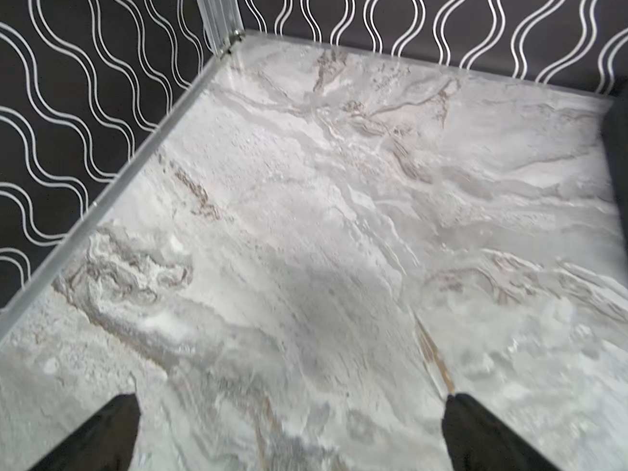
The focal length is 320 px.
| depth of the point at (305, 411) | 20.3 cm |
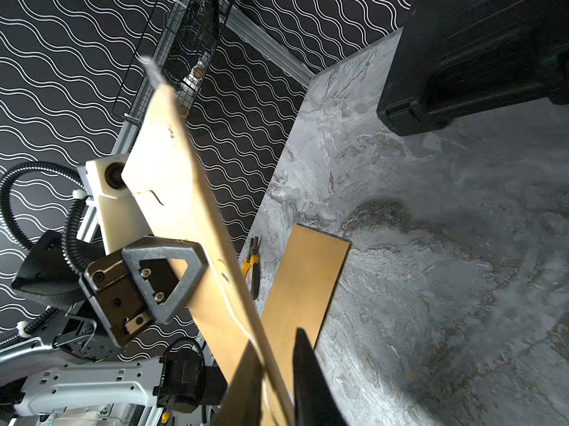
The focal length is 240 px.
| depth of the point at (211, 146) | 70.9 cm |
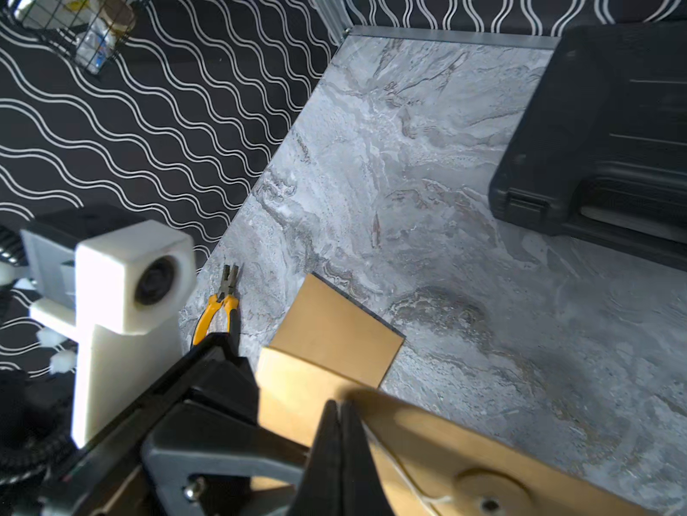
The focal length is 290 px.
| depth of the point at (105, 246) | 9.4 cm |
